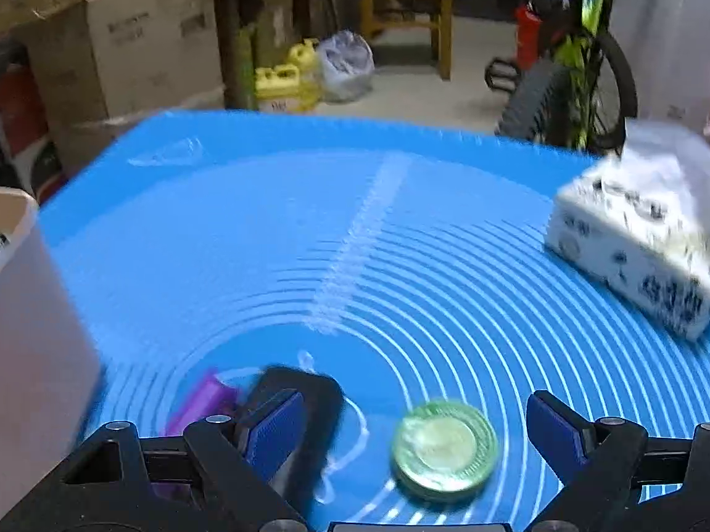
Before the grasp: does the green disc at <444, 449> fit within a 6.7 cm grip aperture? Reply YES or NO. YES.
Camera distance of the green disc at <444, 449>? ~201 mm.
